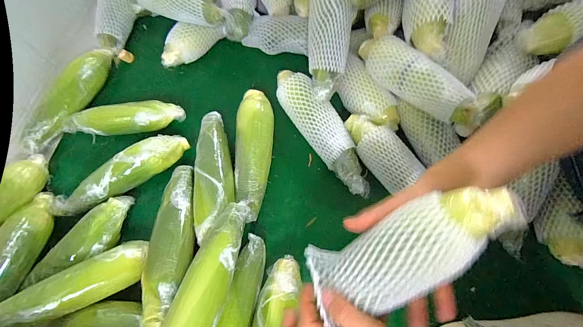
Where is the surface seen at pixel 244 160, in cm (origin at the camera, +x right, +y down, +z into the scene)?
(-7.9, -0.5, 47.9)

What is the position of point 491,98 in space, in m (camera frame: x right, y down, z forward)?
(0.302, -0.099, 0.432)

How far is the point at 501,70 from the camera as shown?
0.44 m

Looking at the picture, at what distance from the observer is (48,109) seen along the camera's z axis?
527 mm

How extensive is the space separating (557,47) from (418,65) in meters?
0.20

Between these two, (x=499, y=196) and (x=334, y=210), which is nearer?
(x=499, y=196)

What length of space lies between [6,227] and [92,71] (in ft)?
1.02

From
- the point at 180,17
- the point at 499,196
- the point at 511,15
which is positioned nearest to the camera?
the point at 499,196

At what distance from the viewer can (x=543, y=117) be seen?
0.26m

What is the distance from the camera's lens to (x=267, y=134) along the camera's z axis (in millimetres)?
492

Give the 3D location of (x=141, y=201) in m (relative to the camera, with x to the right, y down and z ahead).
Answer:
(-0.266, 0.067, 0.507)

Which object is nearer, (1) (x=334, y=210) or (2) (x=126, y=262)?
(2) (x=126, y=262)

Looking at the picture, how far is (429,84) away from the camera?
43.4 cm

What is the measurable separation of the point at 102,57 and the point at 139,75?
73mm

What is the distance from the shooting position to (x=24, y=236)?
0.44 meters

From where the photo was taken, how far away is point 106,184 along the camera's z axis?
47.9cm

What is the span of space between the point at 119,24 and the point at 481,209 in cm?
72.8

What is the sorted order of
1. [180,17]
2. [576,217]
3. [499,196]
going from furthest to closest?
1. [180,17]
2. [576,217]
3. [499,196]

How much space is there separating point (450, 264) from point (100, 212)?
0.49m

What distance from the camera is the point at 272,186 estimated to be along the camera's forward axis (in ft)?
1.71

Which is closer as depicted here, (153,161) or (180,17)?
(153,161)

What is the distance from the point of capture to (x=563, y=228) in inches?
16.73

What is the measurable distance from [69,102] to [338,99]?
1.679 feet
